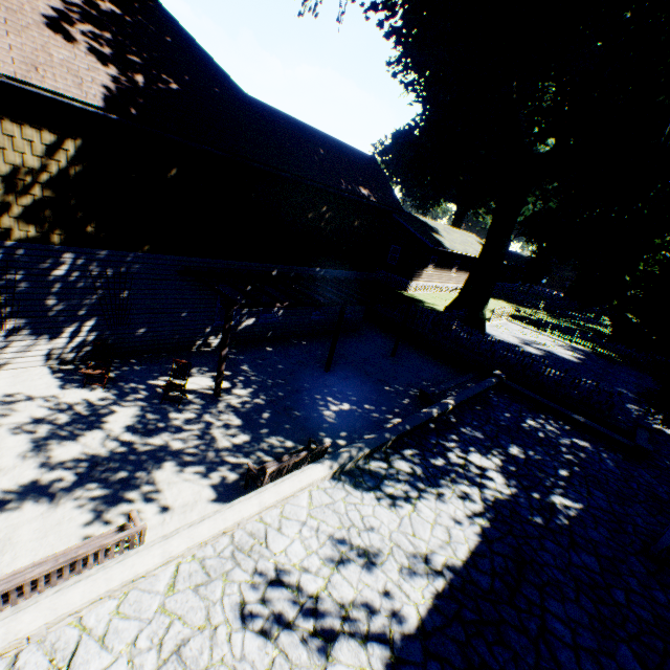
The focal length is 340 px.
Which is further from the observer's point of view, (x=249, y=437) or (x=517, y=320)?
(x=517, y=320)

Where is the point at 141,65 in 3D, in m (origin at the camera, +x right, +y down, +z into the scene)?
(-5.55, -7.75, 9.62)

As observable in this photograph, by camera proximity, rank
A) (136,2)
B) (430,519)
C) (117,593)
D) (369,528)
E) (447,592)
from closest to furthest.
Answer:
1. (117,593)
2. (447,592)
3. (369,528)
4. (430,519)
5. (136,2)

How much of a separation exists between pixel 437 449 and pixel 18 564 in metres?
8.44

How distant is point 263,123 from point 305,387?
997 cm

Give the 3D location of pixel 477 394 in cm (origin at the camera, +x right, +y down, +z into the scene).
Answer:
(539, 223, 1263)

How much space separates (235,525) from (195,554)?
651 mm

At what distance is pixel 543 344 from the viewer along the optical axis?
24.0 metres

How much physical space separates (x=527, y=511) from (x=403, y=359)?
398 inches

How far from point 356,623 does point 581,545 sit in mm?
5415

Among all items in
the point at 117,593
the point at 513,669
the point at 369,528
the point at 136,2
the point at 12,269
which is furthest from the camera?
the point at 136,2

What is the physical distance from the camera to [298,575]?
5.02m

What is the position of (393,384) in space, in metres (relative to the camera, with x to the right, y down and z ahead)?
(2.46, 2.11, 14.21)

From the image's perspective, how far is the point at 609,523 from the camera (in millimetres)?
7855

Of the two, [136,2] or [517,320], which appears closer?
[136,2]

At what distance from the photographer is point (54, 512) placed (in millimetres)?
5957

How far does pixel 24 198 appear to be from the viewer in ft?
26.0

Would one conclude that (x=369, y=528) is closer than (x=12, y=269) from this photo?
Yes

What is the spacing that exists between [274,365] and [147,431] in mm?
5489

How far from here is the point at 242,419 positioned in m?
9.62

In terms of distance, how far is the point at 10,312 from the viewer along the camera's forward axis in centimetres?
861

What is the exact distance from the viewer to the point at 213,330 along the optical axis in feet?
42.5

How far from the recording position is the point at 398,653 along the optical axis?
4406mm
